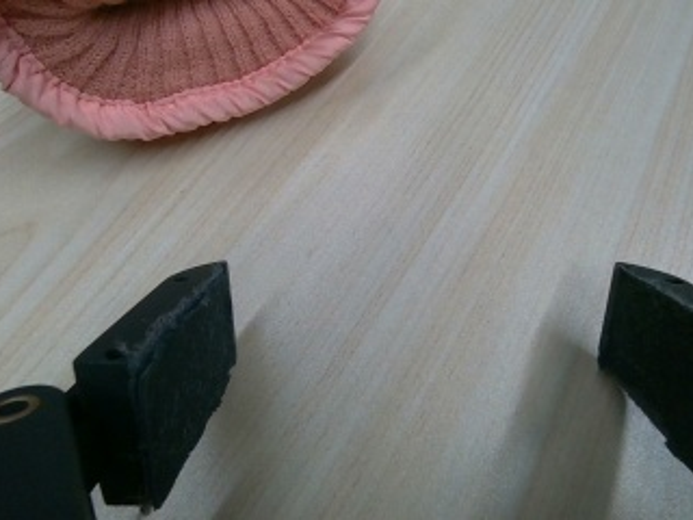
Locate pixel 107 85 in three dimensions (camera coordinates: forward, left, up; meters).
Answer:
(0.116, 0.057, 0.042)

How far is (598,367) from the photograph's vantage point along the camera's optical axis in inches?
3.90

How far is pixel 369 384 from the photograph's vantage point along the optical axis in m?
0.100

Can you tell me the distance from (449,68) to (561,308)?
83 mm

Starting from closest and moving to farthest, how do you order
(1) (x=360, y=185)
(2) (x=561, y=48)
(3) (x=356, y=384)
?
1. (3) (x=356, y=384)
2. (1) (x=360, y=185)
3. (2) (x=561, y=48)

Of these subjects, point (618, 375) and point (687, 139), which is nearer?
point (618, 375)

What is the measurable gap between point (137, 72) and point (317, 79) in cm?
5.1

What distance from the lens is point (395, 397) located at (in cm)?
9.9

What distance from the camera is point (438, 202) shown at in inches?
4.76

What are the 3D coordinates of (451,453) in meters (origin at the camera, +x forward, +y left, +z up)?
(0.093, -0.021, -0.039)

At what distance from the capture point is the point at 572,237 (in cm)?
11.4

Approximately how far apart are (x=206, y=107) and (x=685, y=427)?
123 mm

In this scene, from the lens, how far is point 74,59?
0.364 feet

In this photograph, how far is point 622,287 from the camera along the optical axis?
0.082 meters

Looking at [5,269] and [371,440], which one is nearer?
[371,440]

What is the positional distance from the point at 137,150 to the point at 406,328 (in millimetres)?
89

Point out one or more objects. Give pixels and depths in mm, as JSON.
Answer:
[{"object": "coral cuff", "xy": [167, 66], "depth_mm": 119}]

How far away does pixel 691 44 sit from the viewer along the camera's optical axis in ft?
0.477
